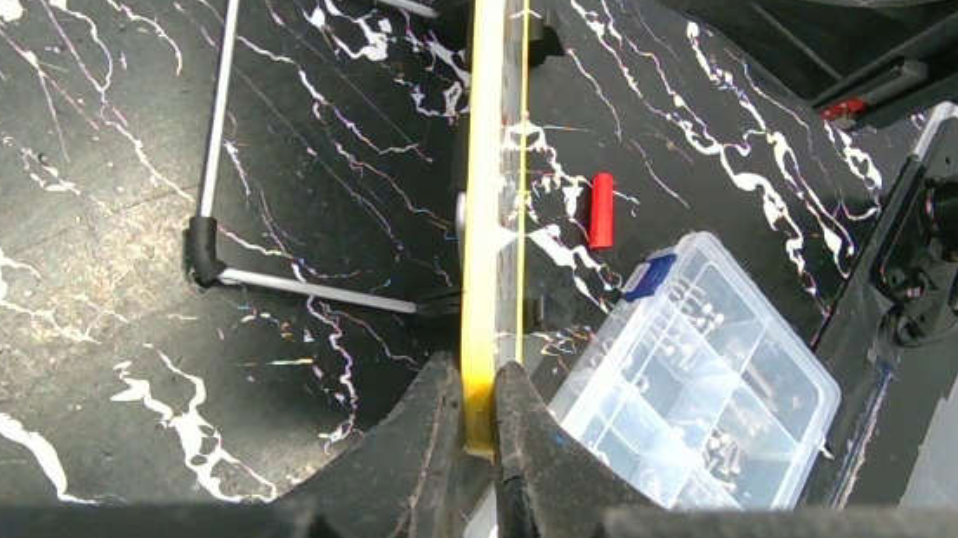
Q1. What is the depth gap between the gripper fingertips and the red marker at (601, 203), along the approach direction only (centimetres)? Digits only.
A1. 20.9

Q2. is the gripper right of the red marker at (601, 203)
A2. no

